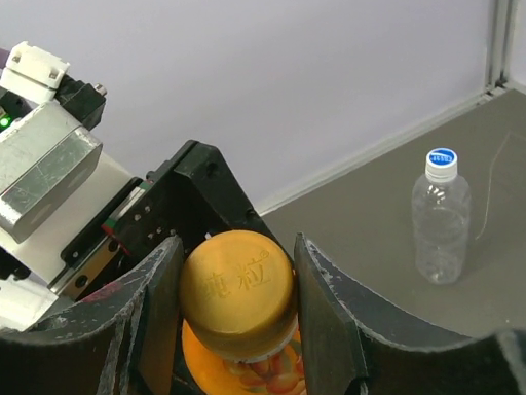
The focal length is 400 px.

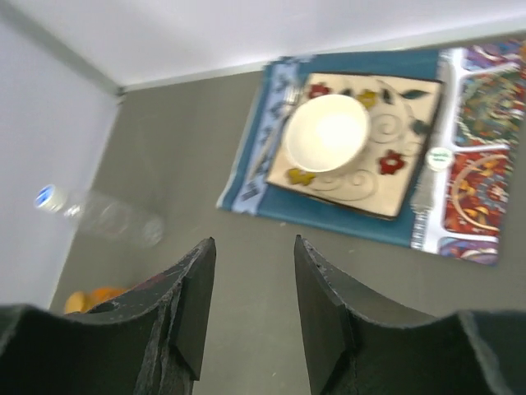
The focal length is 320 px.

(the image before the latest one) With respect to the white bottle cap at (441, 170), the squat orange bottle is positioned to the left in the frame.
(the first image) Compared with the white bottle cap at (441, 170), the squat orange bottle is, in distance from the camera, closer.
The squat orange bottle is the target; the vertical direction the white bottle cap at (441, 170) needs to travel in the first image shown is down.
